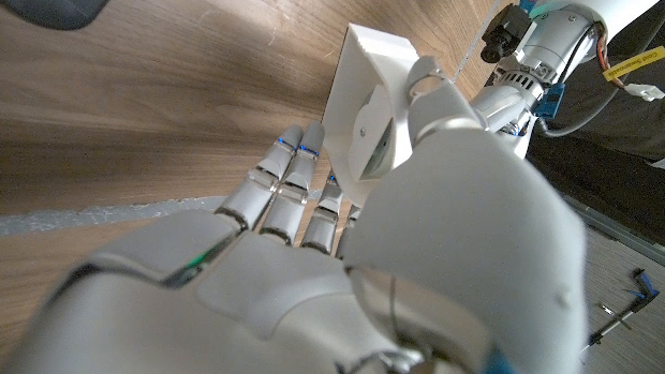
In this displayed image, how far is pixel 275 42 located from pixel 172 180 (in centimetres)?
15.4

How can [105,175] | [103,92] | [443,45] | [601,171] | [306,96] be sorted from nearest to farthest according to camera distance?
[103,92] → [105,175] → [306,96] → [443,45] → [601,171]

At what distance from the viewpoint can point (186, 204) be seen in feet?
0.816

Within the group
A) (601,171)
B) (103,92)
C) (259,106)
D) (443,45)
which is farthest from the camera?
(601,171)

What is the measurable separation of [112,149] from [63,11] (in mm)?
83

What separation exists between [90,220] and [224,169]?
0.112 meters

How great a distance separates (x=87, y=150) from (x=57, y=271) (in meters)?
0.108

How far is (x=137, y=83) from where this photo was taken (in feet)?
0.574

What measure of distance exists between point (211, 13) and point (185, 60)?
0.039m

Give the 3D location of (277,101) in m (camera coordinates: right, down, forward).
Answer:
(-0.059, -0.085, 0.259)

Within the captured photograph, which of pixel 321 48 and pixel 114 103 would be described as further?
pixel 321 48

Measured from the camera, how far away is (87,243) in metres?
0.205

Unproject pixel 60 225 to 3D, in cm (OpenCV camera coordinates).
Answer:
(-21.2, 2.8, 18.6)

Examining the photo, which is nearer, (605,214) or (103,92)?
(103,92)

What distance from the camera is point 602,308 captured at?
162.3 cm

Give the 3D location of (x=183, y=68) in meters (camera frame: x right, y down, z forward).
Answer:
(-0.116, -0.086, 0.189)

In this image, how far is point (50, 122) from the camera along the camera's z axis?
0.156m

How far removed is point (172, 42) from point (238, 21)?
53 millimetres

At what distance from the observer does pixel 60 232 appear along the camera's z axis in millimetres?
188

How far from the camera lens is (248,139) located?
259mm

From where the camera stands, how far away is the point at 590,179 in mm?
1480

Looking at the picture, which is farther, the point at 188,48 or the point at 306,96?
the point at 306,96

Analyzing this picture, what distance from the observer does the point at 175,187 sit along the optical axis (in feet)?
0.759
